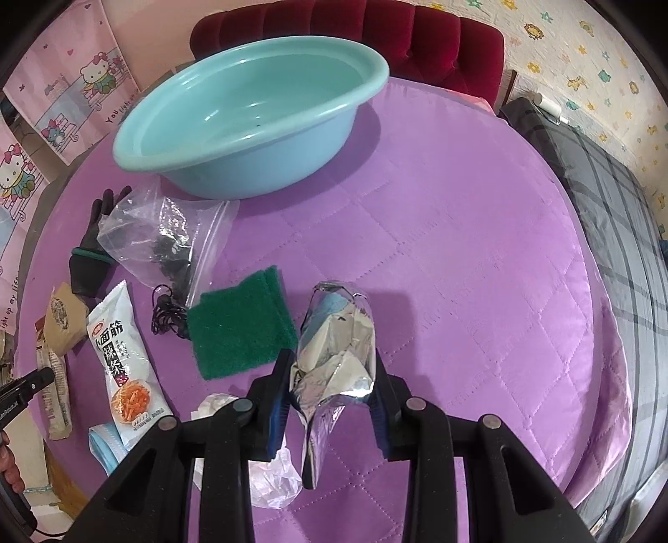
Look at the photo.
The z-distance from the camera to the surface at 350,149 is 24 centimeters.
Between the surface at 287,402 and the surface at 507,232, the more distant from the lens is the surface at 507,232.
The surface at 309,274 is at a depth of 19 centimeters.
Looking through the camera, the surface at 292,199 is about 22 centimeters away.
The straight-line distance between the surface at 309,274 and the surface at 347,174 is 11 centimeters.
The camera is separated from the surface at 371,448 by 14 centimeters.
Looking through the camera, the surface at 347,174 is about 22 centimeters away.
